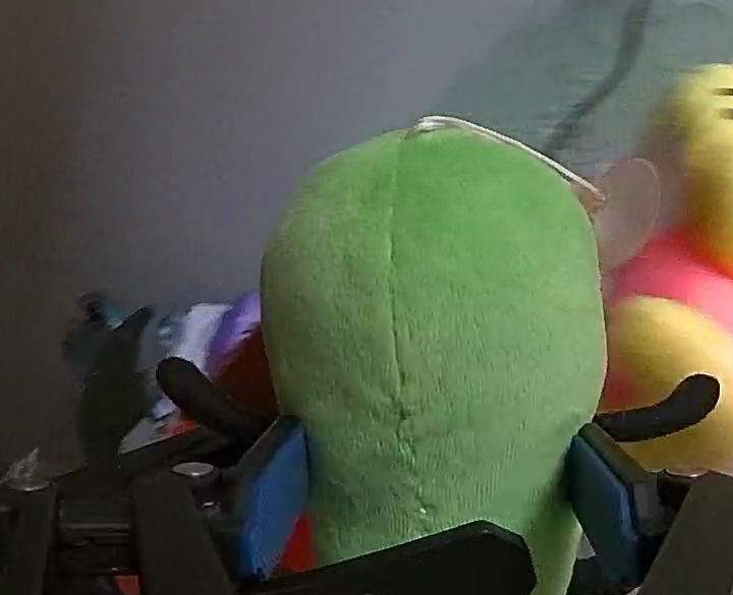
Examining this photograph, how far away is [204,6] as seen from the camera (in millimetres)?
783

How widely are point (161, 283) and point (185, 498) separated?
116.8 centimetres

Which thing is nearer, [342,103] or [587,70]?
[587,70]

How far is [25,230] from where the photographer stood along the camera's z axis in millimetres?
1193

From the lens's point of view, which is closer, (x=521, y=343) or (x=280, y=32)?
(x=521, y=343)

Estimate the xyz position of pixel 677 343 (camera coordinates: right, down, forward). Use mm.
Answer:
(96, 15, 222)

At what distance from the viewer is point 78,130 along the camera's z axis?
97.9cm

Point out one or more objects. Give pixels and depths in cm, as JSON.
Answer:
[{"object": "green plush toy", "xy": [431, 323], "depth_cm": 12.6}, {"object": "red shirt", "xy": [726, 283], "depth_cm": 23.9}]

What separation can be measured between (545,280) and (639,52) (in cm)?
42.8

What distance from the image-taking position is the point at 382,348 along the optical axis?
0.13m

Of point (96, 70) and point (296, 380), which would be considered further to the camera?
point (96, 70)

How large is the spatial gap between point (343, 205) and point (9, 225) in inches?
48.08

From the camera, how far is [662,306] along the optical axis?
22.9cm

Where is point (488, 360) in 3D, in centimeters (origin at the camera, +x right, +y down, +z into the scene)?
(2.0, 1.1, 12.5)

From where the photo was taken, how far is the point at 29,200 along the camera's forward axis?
1130mm

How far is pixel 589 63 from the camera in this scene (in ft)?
1.80

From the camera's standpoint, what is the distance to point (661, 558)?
0.07m

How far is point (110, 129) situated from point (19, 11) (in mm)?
205
